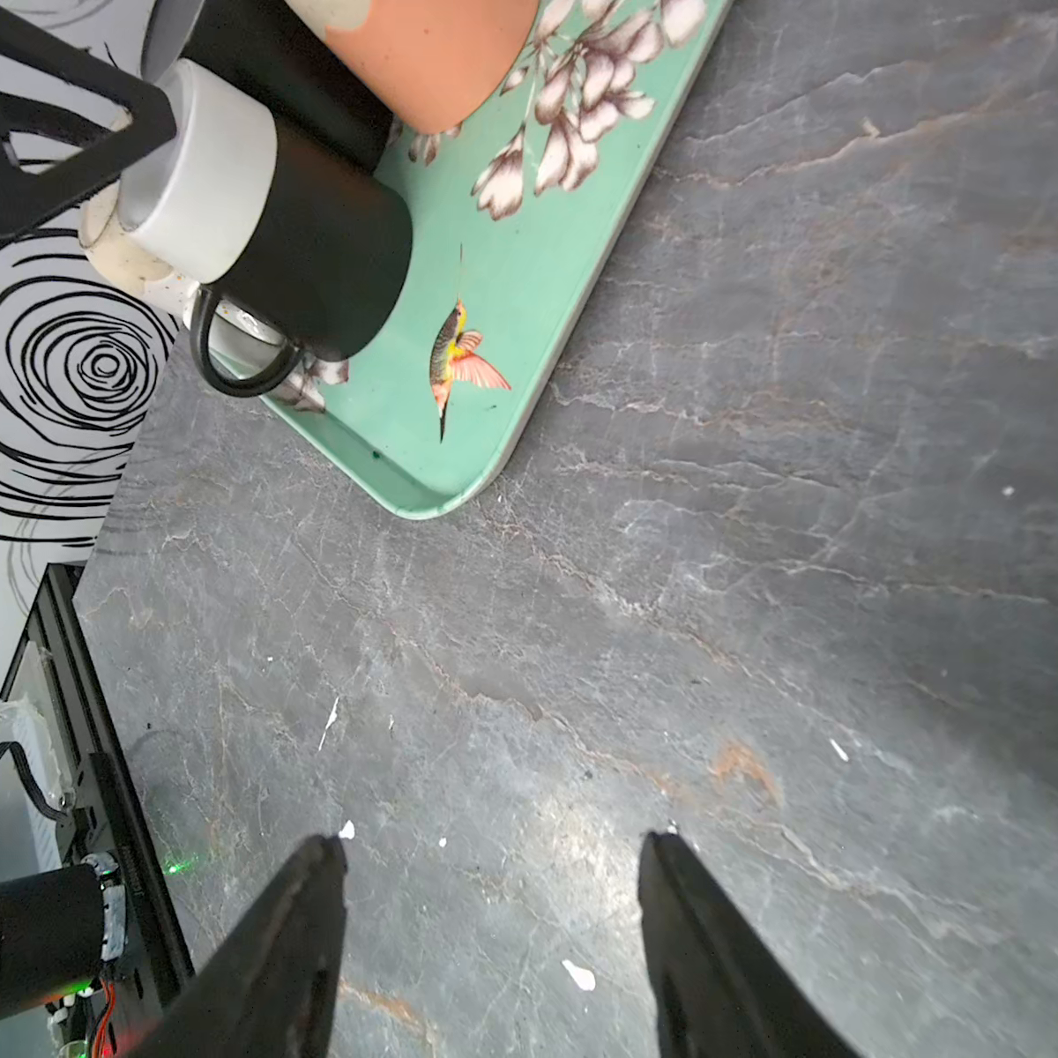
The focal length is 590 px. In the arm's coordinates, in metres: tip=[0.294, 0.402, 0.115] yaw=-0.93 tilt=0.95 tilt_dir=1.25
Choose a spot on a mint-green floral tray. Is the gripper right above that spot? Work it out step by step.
Mint-green floral tray: pixel (543, 274)
Spot straight below the gripper: (703, 786)
Offset right in the image ≈ -0.043 m
Offset up in the image ≈ 0.174 m
Image right, in the arm's axes = (cos(yaw), sin(yaw)) = (cos(-0.93), sin(-0.93)) = (0.598, -0.802)
Image up, in the arm's axes = (-sin(yaw), cos(yaw)) = (0.802, 0.598)
Move = offset right × image right + offset up × image up = -0.043 × (0.598, -0.802) + 0.174 × (0.802, 0.598) = (0.114, 0.139) m
Goal = tip + move = (0.294, 0.402) + (0.114, 0.139) = (0.408, 0.541) m
Length of the move = √(0.114² + 0.139²) = 0.180 m
Lined up (within 0.02 m)? 0.180 ≥ 0.02, so no
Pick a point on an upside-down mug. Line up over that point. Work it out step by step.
Upside-down mug: pixel (259, 210)
Spot straight below the gripper: (703, 786)
Offset right in the image ≈ -0.130 m
Offset up in the image ≈ 0.200 m
Image right, in the arm's axes = (cos(yaw), sin(yaw)) = (cos(-0.93), sin(-0.93)) = (0.598, -0.802)
Image up, in the arm's axes = (-sin(yaw), cos(yaw)) = (0.802, 0.598)
Move = offset right × image right + offset up × image up = -0.130 × (0.598, -0.802) + 0.200 × (0.802, 0.598) = (0.083, 0.224) m
Goal = tip + move = (0.294, 0.402) + (0.083, 0.224) = (0.377, 0.626) m
Length of the move = √(0.083² + 0.224²) = 0.239 m
Lined up to begin with (within 0.02 m)? 0.239 ≥ 0.02, so no
